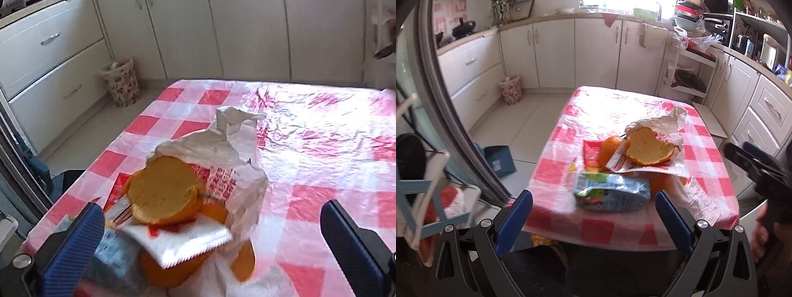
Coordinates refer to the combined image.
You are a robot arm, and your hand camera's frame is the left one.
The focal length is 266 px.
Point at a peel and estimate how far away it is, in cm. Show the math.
Location: (165, 191)
Endpoints: (135, 221), (193, 169)
Size in pixels = sqrt((193 - 135)^2 + (221 - 169)^2) = 78 px
Real size ≈ 7.9 cm
Depth = focal length * real size / size in pixels = 266 * 7.9 / 78 = 26.9 cm
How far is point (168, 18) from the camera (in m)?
1.319
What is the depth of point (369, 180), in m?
0.295
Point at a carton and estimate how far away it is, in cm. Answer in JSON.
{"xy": [118, 256], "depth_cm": 22.5}
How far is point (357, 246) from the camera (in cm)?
7.7
